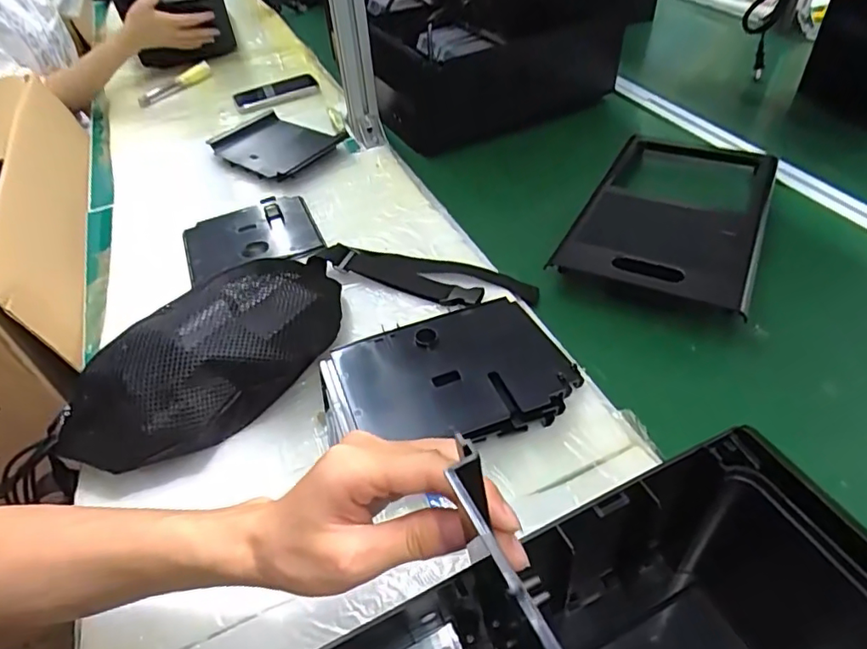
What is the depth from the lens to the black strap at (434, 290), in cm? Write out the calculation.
Edges: (315, 255), (538, 289)
Physical size across the view ~ 24.4 cm
Apparent size = sqrt((538 - 315)**2 + (289 - 255)**2) = 226 px
Focal length ~ 560 px
Distance from the camera = focal length * physical size / apparent size = 560 * 24.4 / 226 = 60.5 cm
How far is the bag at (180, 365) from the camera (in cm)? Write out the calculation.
Edges: (58, 454), (340, 284)
Physical size across the view ~ 29.4 cm
Apparent size = sqrt((340 - 58)**2 + (454 - 284)**2) = 329 px
Distance from the camera = focal length * physical size / apparent size = 560 * 29.4 / 329 = 50.0 cm
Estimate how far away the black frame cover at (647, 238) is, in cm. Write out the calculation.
Edges: (547, 260), (748, 311)
Physical size across the view ~ 24.1 cm
Apparent size = sqrt((748 - 547)**2 + (311 - 260)**2) = 207 px
Distance from the camera = focal length * physical size / apparent size = 560 * 24.1 / 207 = 65.2 cm
